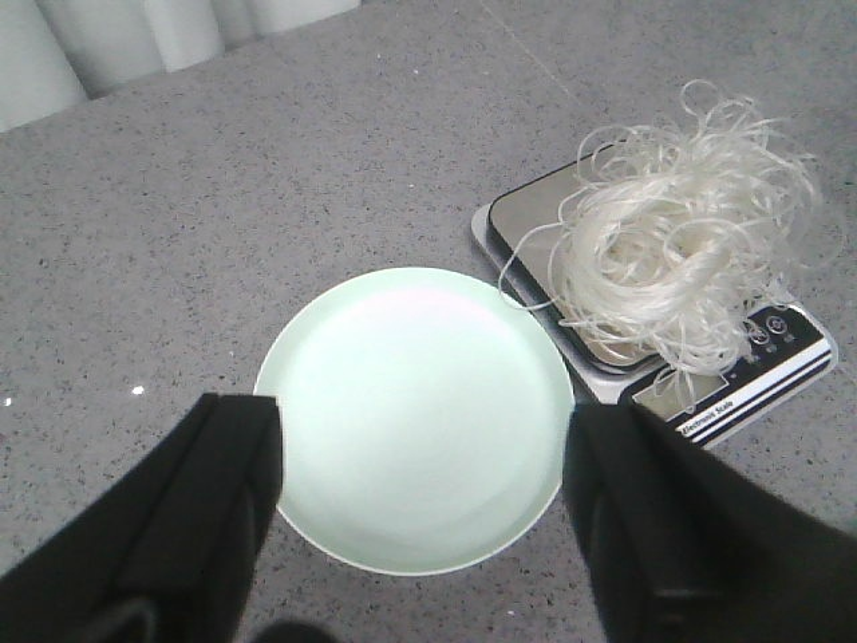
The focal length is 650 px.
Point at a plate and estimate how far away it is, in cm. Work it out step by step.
Pixel: (421, 389)
Edge pixels: (388, 269), (450, 569)
Apparent size = sqrt((450 - 388)^2 + (569 - 269)^2) = 306 px
Actual size: about 18.1 cm
Depth = focal length * actual size / apparent size = 650 * 18.1 / 306 = 38.4 cm
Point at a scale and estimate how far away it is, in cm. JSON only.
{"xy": [796, 351], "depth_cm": 39.5}
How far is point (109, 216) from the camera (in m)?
0.47
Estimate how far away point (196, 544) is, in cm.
7.7
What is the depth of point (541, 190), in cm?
43.4
